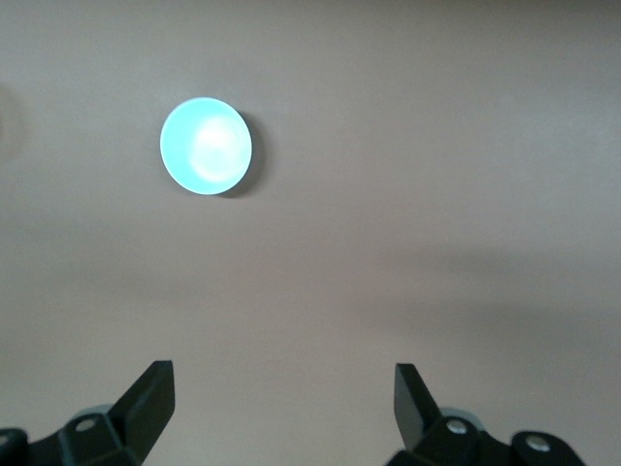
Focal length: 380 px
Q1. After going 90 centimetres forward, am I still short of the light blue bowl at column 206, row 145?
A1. no

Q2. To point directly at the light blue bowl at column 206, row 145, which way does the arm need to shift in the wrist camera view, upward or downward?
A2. up

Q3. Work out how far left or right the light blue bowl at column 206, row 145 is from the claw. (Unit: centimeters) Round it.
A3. 13 centimetres left

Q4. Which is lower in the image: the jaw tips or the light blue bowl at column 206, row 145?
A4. the jaw tips

